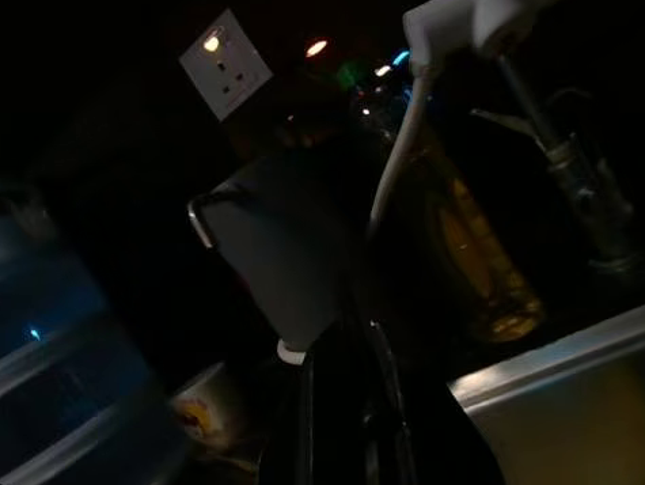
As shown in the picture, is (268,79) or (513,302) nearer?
(513,302)

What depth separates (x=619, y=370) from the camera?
384 millimetres

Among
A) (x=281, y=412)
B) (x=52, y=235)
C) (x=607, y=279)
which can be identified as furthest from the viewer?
(x=52, y=235)

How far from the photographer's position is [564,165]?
0.408 meters

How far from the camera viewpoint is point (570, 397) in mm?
398

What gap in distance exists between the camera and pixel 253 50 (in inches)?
22.33

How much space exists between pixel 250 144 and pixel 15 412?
0.382 m

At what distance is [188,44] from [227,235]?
0.834 feet

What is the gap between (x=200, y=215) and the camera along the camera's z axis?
18.49 inches

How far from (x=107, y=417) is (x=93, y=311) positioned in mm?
143

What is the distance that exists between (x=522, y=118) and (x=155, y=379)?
1.606 ft

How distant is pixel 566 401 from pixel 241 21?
18.09 inches

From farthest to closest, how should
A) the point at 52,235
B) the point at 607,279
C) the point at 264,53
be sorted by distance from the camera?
the point at 52,235, the point at 264,53, the point at 607,279

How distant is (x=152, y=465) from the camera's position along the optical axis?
22.99 inches

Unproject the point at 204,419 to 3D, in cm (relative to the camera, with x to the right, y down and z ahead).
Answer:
(-13.1, 19.6, 60.2)

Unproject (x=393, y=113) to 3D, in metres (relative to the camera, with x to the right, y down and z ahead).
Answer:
(0.054, -0.098, 0.423)

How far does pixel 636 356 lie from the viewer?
380 millimetres

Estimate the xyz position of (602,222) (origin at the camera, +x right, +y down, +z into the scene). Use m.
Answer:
(0.211, -0.015, 0.417)

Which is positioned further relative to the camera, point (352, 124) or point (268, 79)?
point (268, 79)

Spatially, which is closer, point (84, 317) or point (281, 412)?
point (281, 412)

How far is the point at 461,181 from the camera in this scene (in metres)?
0.427

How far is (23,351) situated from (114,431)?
0.440 ft

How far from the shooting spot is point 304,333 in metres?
0.467
